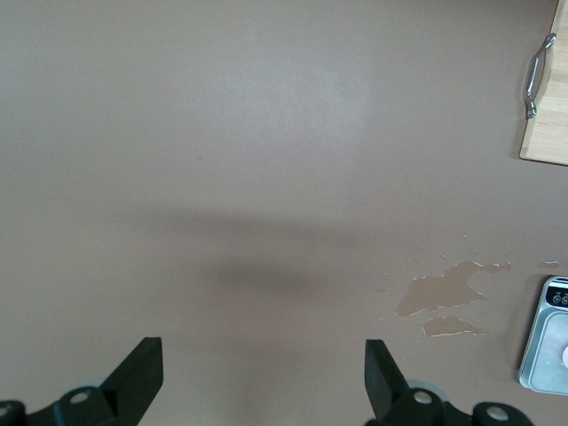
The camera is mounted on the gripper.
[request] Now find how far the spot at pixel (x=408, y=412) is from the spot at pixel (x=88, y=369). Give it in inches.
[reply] 25.1 inches
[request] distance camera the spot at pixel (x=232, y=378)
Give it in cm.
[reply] It's roughly 58.5 centimeters from the lens.
